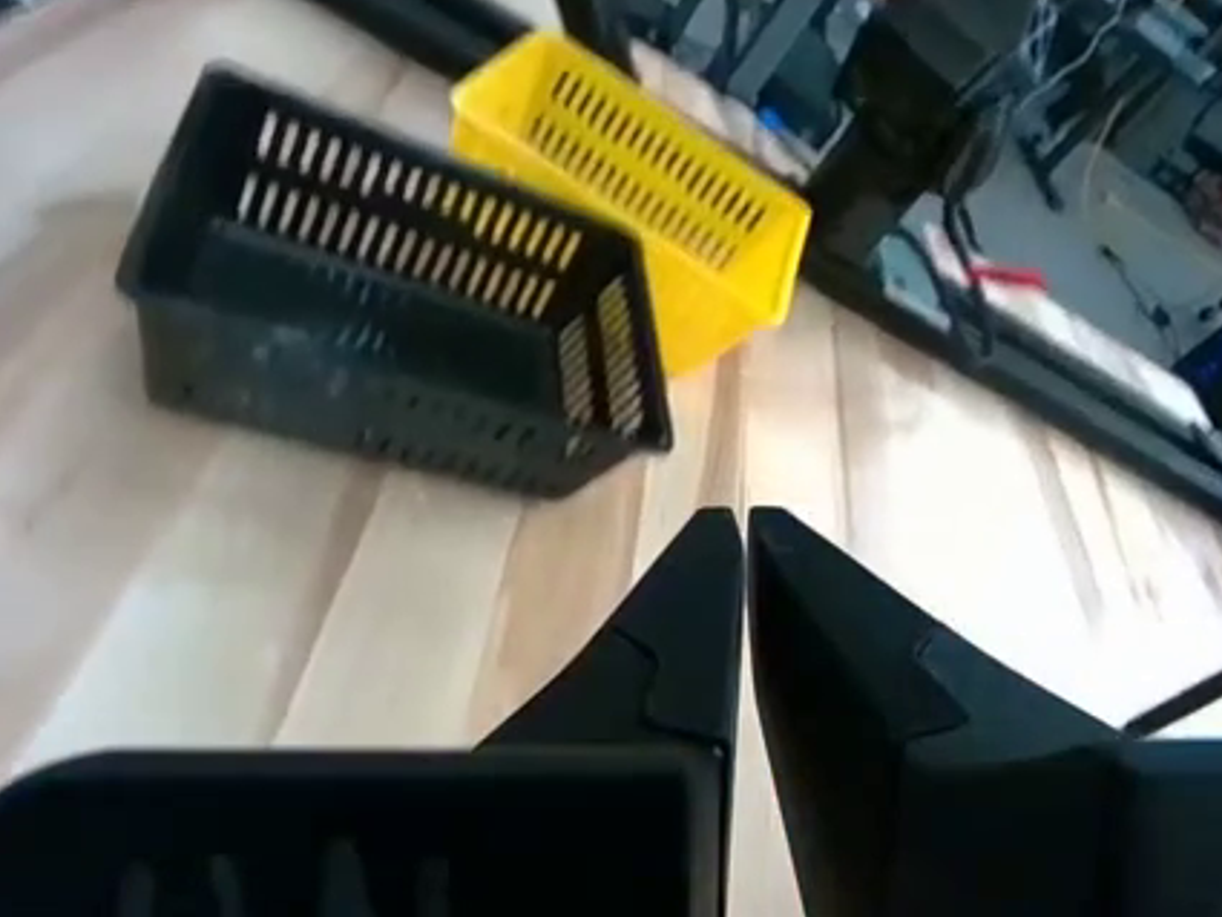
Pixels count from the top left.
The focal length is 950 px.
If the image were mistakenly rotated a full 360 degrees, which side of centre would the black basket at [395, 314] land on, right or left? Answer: Left
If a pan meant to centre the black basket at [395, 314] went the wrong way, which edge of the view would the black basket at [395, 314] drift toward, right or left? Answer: Left
